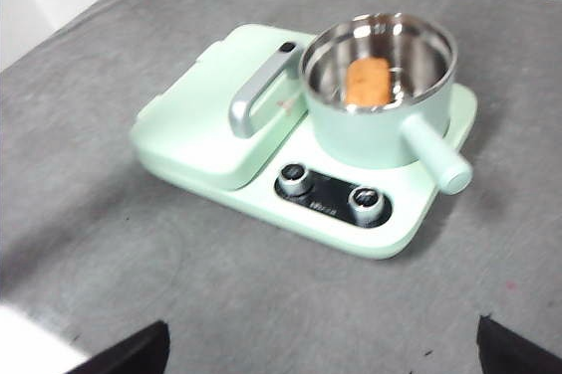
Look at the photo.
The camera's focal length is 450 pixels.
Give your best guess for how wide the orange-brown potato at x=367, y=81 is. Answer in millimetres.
I'd say 44 mm.
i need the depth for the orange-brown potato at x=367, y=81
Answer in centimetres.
It's 43.9 cm away.
